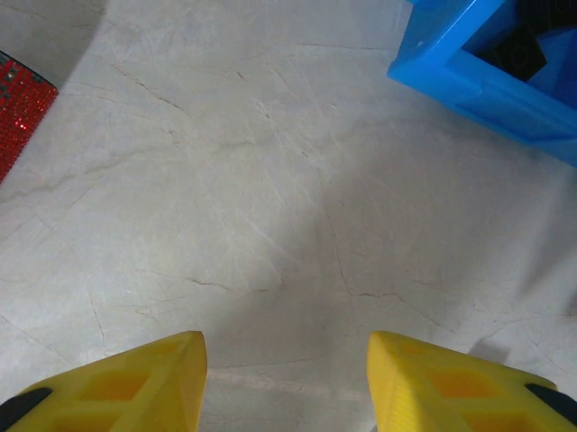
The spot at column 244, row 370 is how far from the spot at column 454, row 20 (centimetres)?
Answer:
22.0 cm.
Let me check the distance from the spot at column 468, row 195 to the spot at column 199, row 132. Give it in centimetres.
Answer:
18.9 cm.
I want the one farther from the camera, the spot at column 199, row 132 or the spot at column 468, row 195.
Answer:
The spot at column 468, row 195.
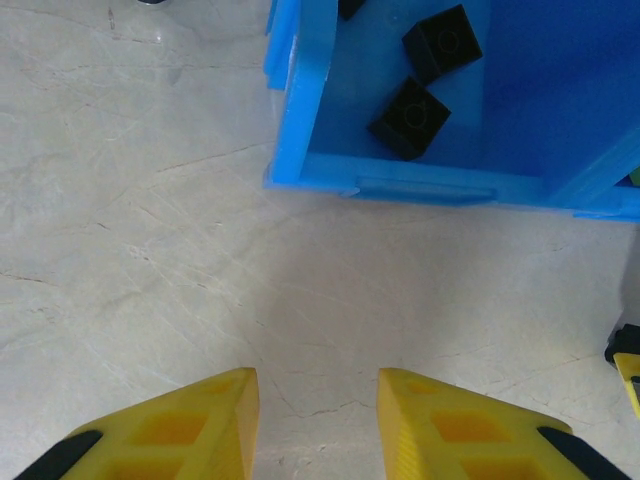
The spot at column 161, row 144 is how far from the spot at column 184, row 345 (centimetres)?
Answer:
10.9 cm.
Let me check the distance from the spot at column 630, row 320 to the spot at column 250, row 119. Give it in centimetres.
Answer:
30.4 cm.
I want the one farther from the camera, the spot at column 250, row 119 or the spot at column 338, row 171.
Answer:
The spot at column 250, row 119.
